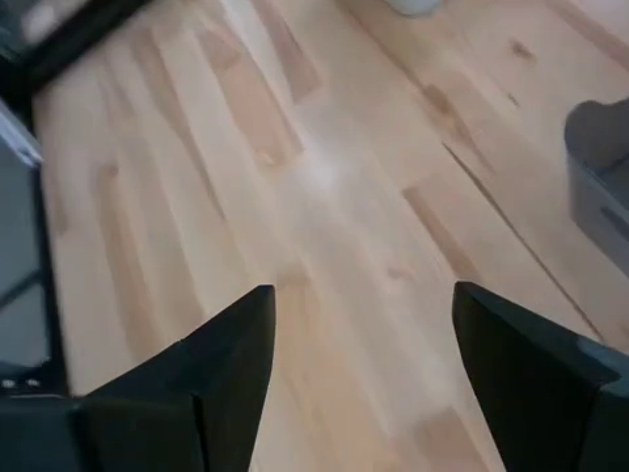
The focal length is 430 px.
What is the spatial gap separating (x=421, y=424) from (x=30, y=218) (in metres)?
0.461

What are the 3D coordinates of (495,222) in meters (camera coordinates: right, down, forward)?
(0.115, -0.009, 0.265)

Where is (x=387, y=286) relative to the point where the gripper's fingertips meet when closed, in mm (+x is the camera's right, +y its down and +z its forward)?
(33, 15, 173)

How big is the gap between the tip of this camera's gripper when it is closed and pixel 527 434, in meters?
0.045

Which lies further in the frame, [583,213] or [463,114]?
[463,114]

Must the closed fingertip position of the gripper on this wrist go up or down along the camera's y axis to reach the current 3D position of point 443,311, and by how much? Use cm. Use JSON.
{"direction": "down", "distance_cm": 2.9}

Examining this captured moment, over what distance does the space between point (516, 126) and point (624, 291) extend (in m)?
0.122

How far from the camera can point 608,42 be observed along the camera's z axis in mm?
271

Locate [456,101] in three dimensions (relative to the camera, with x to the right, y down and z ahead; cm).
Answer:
(10.4, -9.8, 30.5)

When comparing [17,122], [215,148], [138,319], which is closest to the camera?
[138,319]

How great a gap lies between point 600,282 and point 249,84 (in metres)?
0.328

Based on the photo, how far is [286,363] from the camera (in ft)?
0.963

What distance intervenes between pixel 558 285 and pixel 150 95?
1.409 ft

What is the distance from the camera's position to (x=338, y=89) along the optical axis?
0.355 metres

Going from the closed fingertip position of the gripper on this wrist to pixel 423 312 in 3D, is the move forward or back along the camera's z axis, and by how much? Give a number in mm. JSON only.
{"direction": "forward", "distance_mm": 157}

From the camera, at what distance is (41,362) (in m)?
0.395

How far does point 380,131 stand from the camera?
1.061 feet

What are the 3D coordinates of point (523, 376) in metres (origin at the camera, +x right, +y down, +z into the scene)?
(0.037, 0.025, 0.074)

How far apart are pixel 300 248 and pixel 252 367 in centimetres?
23.8

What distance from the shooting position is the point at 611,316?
8.74 inches

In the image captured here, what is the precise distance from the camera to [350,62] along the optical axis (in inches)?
14.16

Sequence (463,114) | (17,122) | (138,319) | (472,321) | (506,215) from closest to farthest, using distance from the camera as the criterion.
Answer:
(472,321), (506,215), (463,114), (138,319), (17,122)

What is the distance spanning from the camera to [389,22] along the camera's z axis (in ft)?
1.169

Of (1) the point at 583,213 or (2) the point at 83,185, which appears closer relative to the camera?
(1) the point at 583,213

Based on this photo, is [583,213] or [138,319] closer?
[583,213]

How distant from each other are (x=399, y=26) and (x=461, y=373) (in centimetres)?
27.5

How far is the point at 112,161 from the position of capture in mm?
453
